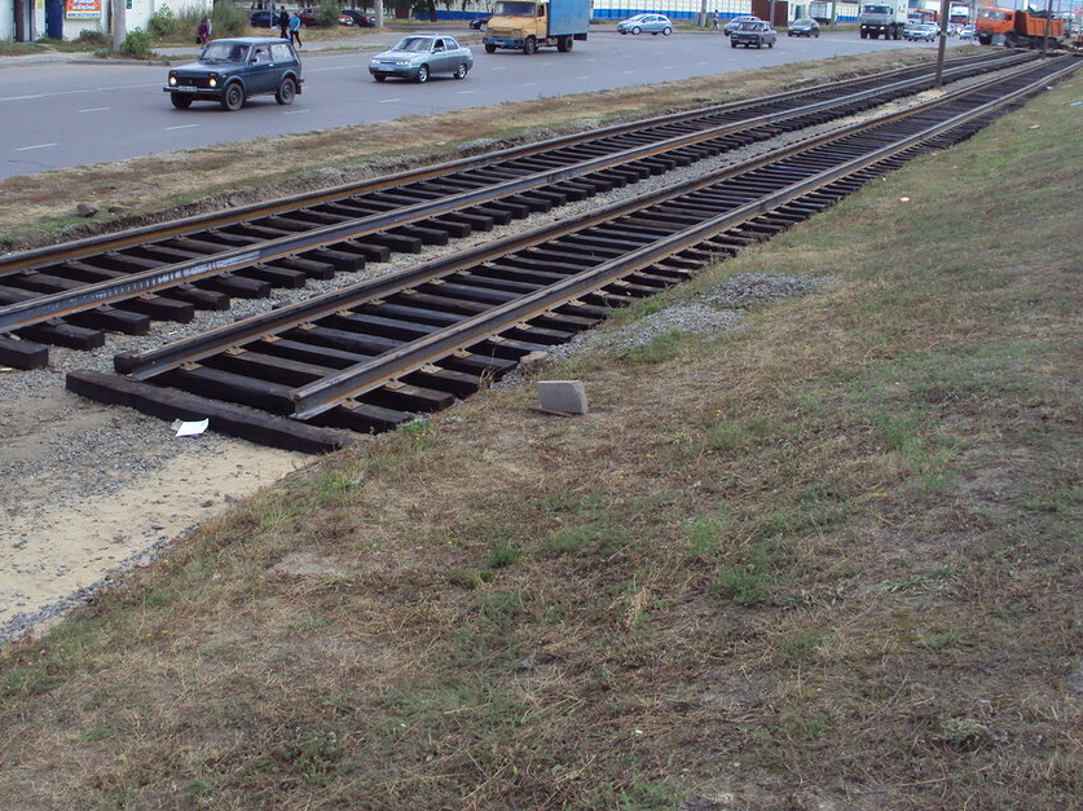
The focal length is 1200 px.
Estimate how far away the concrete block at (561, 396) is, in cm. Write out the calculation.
Endpoints: (537, 397), (587, 397)
True span ≈ 30.7 cm
Span in the image = 587 − 537 = 50 px
Distance = focal length × true span ÷ span in the image = 1200 × 30.7 ÷ 50 = 736.8 cm
